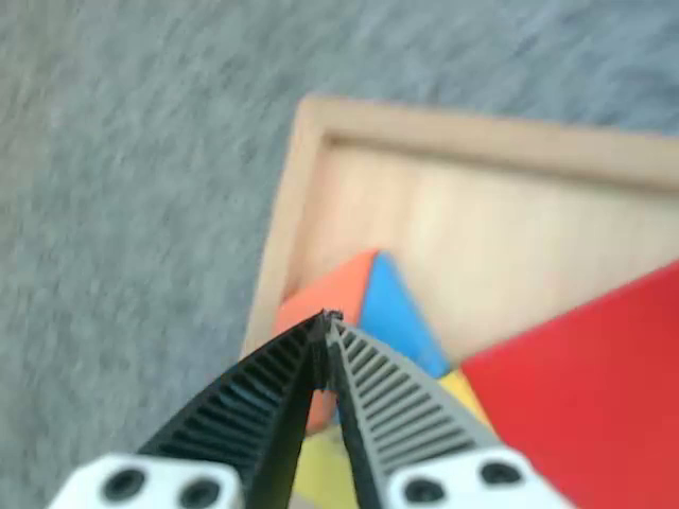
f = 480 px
sensor-to-big red triangle at (x=585, y=383) distance - 101 millimeters
distance camera to the surface at (x=118, y=205) - 190 millimeters
the big red triangle at (x=585, y=383)–the tray at (x=308, y=169) distance - 88 millimeters
the surface at (x=162, y=449) / the surface at (x=199, y=67) distance - 137 millimeters
range offset the surface at (x=141, y=197) behind the surface at (x=305, y=144) - 44 millimeters
further back: the surface at (x=162, y=449) or the surface at (x=256, y=111) - the surface at (x=256, y=111)
sensor-to-tray at (x=308, y=169) distance - 138 millimeters
the surface at (x=163, y=91) distance to camera - 181 millimeters
